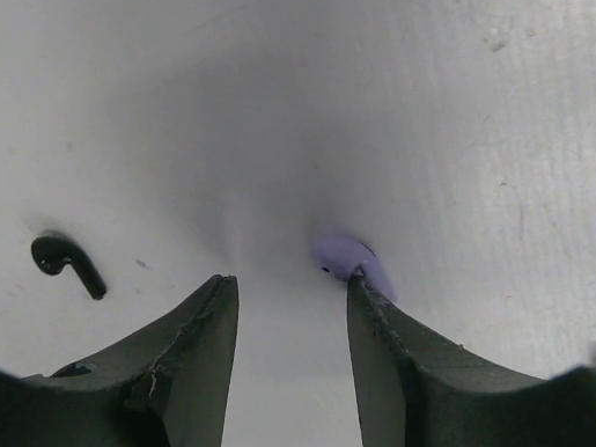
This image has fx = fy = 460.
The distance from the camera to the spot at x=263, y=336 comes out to 171 mm.
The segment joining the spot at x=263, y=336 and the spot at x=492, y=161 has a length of 101 mm.
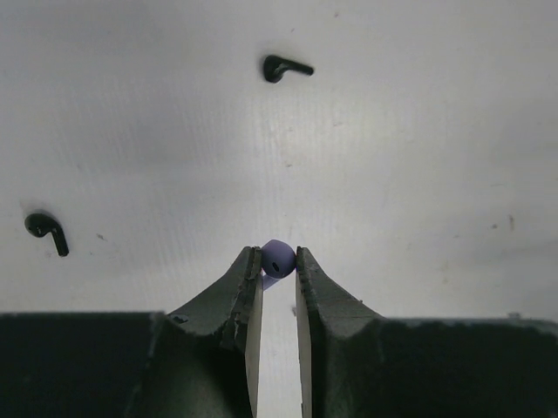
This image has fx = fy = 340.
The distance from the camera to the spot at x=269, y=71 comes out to 208 mm.
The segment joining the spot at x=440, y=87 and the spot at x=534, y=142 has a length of 97 mm.
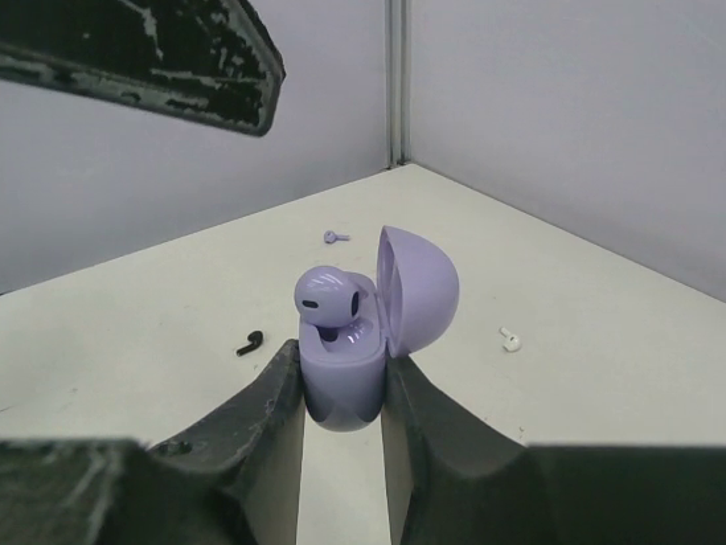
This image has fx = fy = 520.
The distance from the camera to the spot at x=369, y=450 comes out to 388 mm.
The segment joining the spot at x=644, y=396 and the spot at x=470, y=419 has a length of 405 mm.
